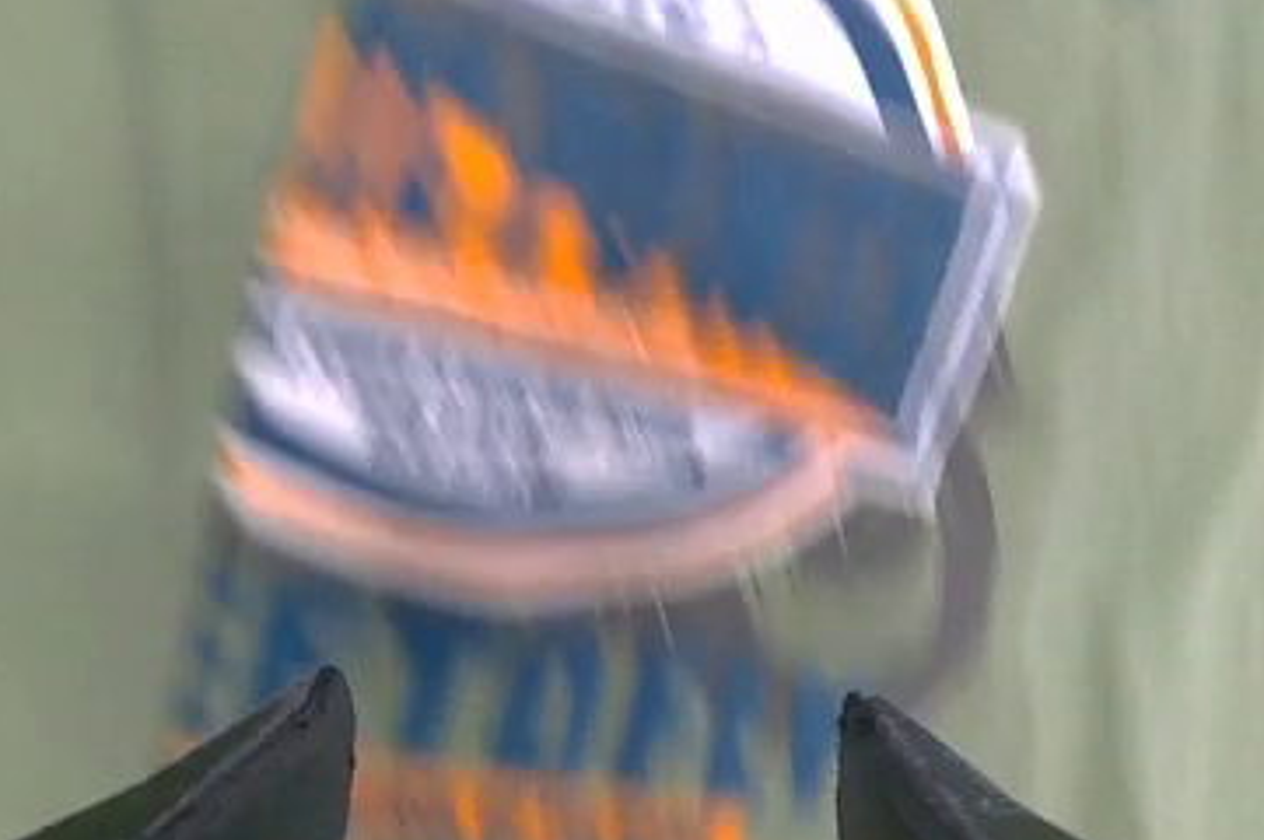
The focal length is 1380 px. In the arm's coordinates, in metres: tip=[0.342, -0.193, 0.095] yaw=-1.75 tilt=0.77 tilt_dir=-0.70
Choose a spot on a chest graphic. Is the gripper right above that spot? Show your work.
Chest graphic: at (582, 302)
Spot straight below the gripper: (391, 555)
Error right in the image ≈ 0.032 m
Error up in the image ≈ 0.040 m
Image right, in the arm's axes = (cos(yaw), sin(yaw)) = (cos(-1.75), sin(-1.75)) = (-0.178, -0.984)
Image up, in the arm's axes = (-sin(yaw), cos(yaw)) = (0.984, -0.178)
Move = error right × image right + error up × image up = 0.032 × (-0.178, -0.984) + 0.040 × (0.984, -0.178) = (0.034, -0.039) m
Goal = tip + move = (0.342, -0.193) + (0.034, -0.039) = (0.376, -0.232) m
Length of the move = √(0.034² + (-0.039)²) = 0.052 m
Lined up (within 0.02 m)? 0.052 ≥ 0.02, so no
